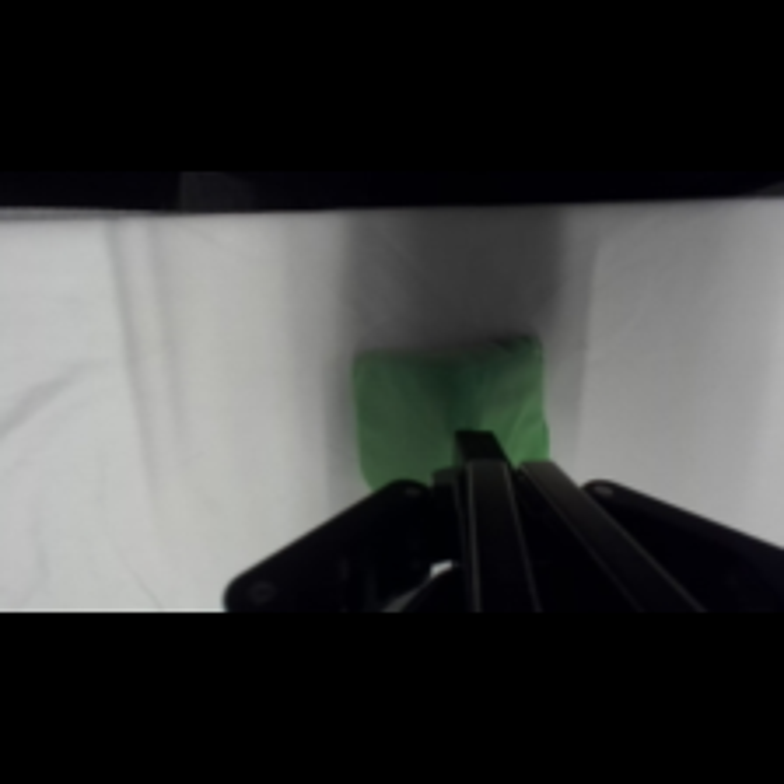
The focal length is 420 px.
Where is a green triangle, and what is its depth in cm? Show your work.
Position in the image: (439, 407)
Opposite edges: (359, 420), (544, 404)
Size in the image = √((544 − 359)² + (420 − 404)²) = 186 px
Physical size ≈ 9.3 cm
Distance from the camera = focal length × physical size / size in the image = 420 × 9.3 / 186 = 21.0 cm
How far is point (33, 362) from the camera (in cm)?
22.2
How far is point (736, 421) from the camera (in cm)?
22.8
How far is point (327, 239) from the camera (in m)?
0.208
